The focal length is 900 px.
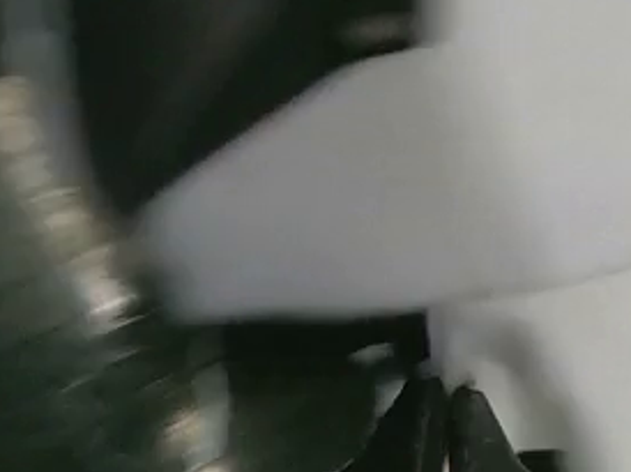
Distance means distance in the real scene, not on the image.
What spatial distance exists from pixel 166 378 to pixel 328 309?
1.22 inches

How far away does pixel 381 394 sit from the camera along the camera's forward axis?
0.547 feet

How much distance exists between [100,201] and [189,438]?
1.82 inches

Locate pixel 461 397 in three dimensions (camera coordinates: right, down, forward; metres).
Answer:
(0.023, 0.025, 0.137)

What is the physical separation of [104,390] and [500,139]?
8.2cm

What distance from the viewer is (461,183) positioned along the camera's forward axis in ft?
0.49

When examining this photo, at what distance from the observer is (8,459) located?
167 millimetres

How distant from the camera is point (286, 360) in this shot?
164mm

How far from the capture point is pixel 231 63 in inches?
5.64

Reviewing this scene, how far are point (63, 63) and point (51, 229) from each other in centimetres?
2.7

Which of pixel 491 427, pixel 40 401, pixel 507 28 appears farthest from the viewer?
pixel 40 401

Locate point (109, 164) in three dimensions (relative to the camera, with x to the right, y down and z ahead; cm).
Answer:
(-3.2, -1.1, 15.1)

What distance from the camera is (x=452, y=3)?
0.458 feet

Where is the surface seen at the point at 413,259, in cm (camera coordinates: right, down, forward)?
(1.7, 0.4, 15.5)

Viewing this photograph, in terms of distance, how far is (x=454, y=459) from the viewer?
108mm

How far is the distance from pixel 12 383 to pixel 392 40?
87 mm

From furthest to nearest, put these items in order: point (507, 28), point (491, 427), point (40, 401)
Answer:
point (40, 401), point (507, 28), point (491, 427)

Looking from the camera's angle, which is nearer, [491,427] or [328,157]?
[491,427]

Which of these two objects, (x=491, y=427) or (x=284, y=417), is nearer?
(x=491, y=427)

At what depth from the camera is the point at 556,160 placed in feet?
0.48

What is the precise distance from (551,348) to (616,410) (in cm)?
2.0

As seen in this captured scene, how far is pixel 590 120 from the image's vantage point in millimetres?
144

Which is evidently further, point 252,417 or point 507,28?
point 252,417
